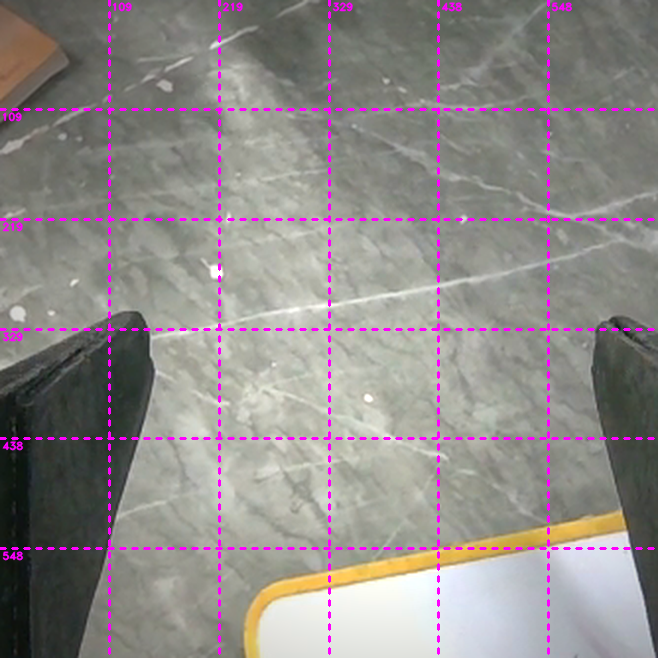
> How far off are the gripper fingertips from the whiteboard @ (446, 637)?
Looks like 17.2 centimetres.
